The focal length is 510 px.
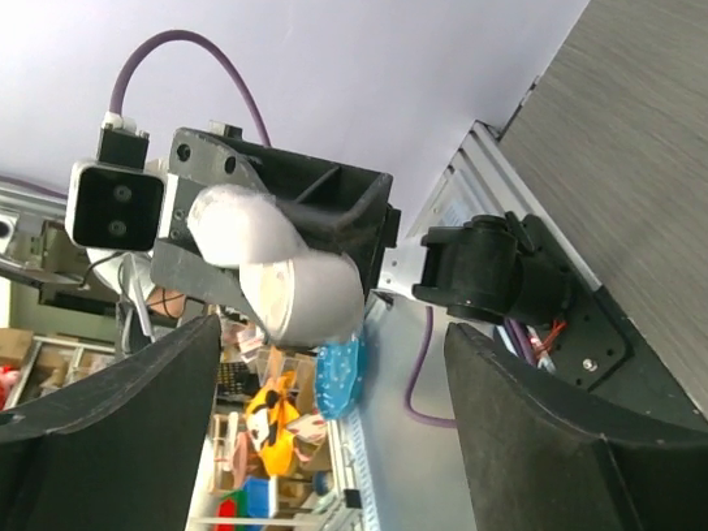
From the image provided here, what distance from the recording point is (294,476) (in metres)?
2.617

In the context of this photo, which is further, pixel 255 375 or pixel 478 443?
pixel 255 375

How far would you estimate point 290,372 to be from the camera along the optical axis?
2.983 meters

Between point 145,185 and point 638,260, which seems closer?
point 145,185

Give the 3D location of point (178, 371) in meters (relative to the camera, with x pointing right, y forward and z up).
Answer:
(-0.039, 0.111, -0.023)

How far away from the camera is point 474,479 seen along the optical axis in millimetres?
118

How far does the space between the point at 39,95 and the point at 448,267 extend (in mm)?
534

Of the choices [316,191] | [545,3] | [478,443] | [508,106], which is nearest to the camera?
[478,443]

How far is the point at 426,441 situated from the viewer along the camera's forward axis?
650 millimetres

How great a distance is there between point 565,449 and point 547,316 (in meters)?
0.425

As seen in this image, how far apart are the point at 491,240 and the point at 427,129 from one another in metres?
0.339

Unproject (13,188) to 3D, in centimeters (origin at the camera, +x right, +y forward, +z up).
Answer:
(-45.2, 66.0, 10.3)

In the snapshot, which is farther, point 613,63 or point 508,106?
point 508,106

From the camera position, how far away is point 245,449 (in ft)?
9.314

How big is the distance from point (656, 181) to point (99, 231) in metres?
0.422

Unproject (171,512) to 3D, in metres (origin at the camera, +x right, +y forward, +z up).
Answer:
(-0.039, 0.106, -0.053)

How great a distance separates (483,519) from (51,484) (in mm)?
87

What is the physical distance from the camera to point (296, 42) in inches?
24.06

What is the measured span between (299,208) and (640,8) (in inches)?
19.25

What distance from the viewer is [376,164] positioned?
2.433ft

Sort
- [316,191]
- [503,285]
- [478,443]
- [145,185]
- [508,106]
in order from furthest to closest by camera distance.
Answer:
1. [508,106]
2. [503,285]
3. [145,185]
4. [316,191]
5. [478,443]

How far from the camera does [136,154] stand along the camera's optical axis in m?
0.254

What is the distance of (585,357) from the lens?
0.444 meters
